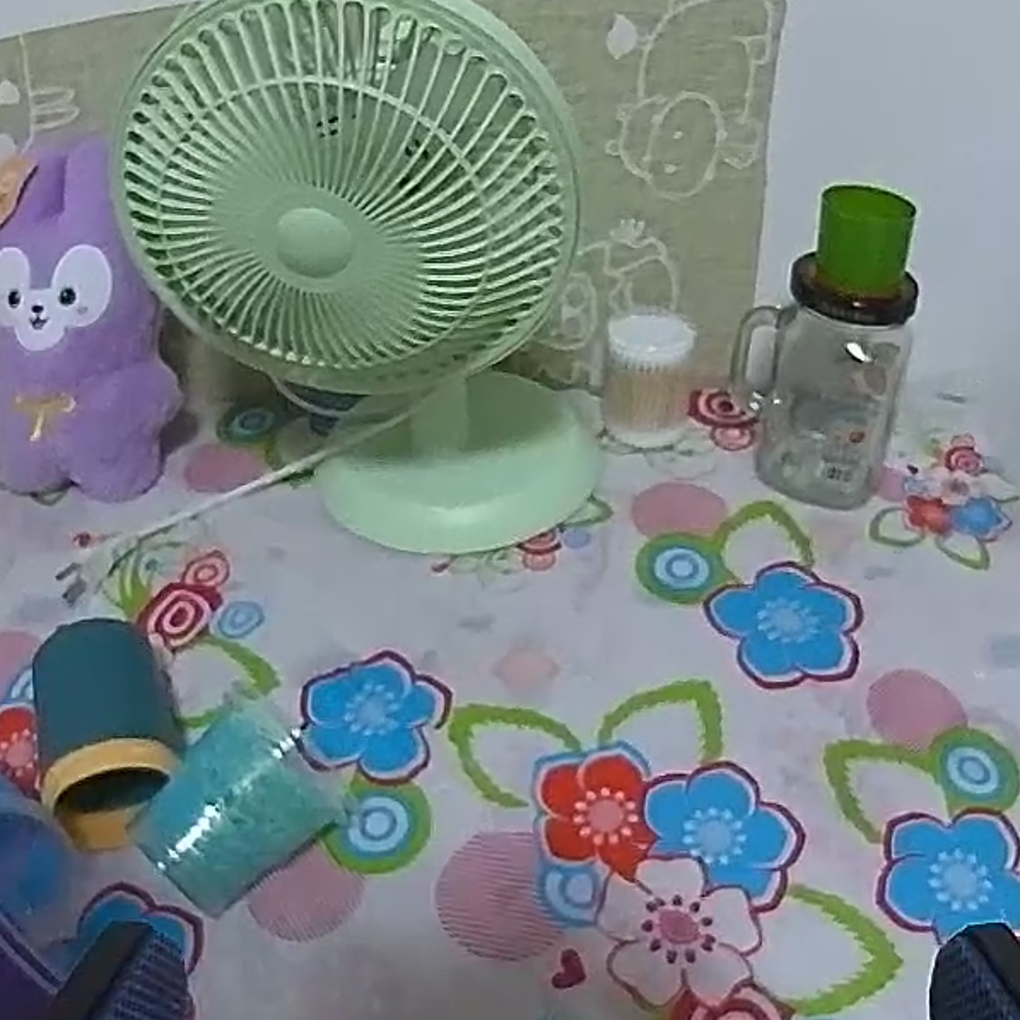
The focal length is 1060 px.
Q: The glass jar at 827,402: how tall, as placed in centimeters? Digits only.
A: 13.7
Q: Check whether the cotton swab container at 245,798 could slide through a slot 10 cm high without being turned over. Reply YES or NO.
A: YES
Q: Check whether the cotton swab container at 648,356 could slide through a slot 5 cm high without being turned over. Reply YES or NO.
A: NO
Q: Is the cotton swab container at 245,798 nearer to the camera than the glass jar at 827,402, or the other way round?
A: cotton swab container
